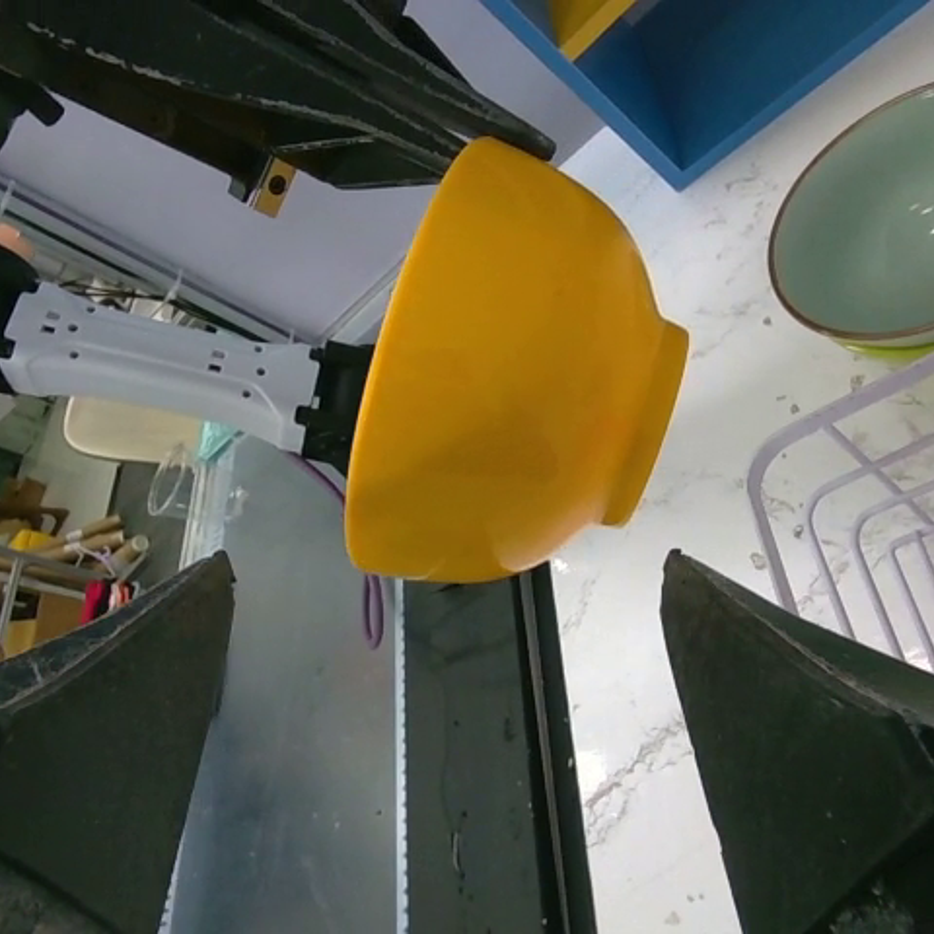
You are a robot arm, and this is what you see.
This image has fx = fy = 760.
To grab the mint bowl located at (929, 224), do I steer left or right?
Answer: right
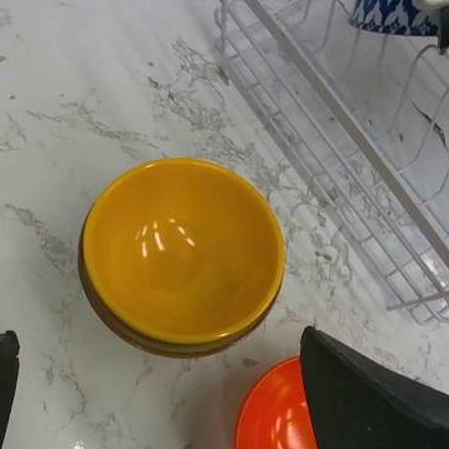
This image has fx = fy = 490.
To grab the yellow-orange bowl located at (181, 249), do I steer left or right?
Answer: right
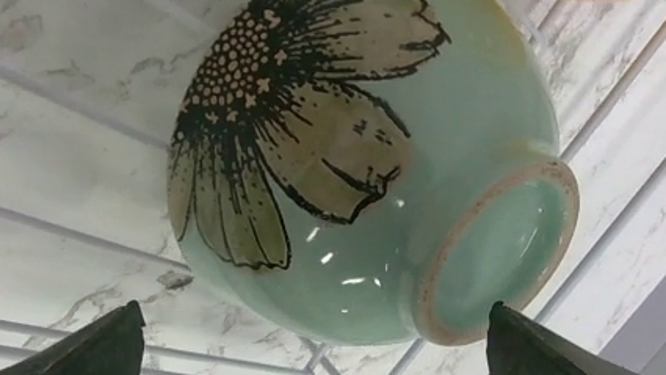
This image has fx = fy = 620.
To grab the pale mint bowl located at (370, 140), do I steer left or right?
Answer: right
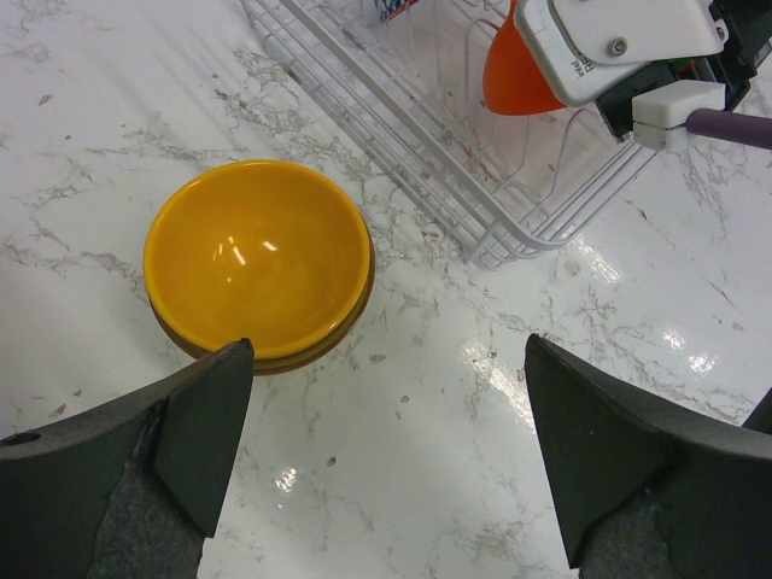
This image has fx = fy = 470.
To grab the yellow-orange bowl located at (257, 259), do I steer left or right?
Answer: left
